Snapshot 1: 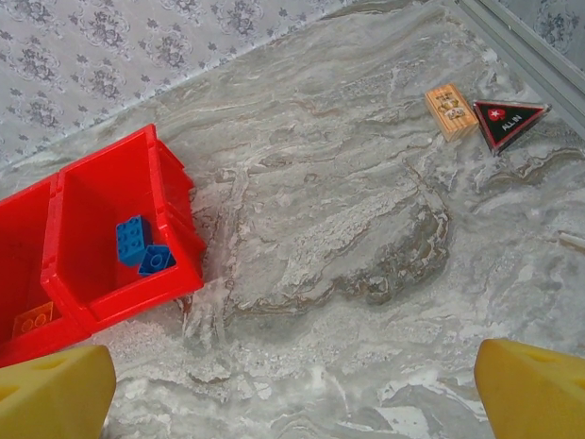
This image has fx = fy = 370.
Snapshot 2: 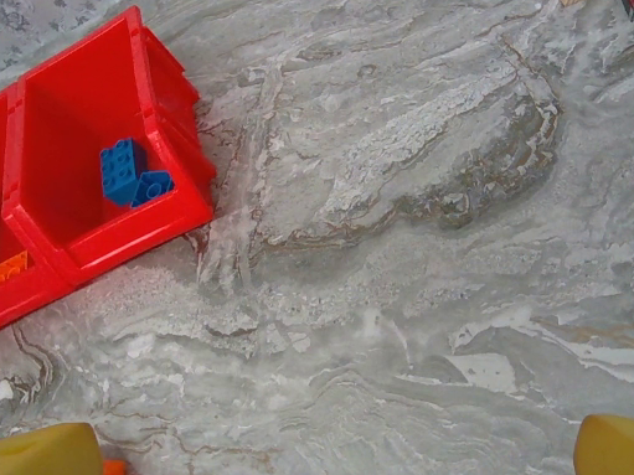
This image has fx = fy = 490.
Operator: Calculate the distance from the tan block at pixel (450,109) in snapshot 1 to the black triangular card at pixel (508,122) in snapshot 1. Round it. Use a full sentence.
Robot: Between the tan block at pixel (450,109) in snapshot 1 and the black triangular card at pixel (508,122) in snapshot 1, the distance is 2 inches.
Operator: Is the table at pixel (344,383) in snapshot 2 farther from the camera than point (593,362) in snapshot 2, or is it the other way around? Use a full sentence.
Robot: Of the table at pixel (344,383) in snapshot 2 and point (593,362) in snapshot 2, the camera is farther from the table at pixel (344,383) in snapshot 2.
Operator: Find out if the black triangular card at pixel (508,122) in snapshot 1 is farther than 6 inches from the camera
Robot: Yes.
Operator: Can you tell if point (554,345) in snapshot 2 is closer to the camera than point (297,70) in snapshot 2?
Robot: Yes.
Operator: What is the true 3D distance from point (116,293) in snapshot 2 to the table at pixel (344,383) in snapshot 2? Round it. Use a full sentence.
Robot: The Euclidean distance from point (116,293) in snapshot 2 to the table at pixel (344,383) in snapshot 2 measures 8 inches.
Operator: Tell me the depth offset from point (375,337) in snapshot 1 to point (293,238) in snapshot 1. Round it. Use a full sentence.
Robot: Subtracting the depth of point (375,337) in snapshot 1 from that of point (293,238) in snapshot 1 gives 3 inches.
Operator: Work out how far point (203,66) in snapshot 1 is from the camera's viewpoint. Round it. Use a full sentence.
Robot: Point (203,66) in snapshot 1 lies at roughly 22 inches from the camera.
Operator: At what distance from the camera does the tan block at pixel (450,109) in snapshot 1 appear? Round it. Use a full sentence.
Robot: The camera is separated from the tan block at pixel (450,109) in snapshot 1 by 14 inches.
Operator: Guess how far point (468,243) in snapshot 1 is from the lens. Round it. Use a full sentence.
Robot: The distance between the lens and point (468,243) in snapshot 1 is 12 inches.
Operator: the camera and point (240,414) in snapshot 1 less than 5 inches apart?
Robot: No.
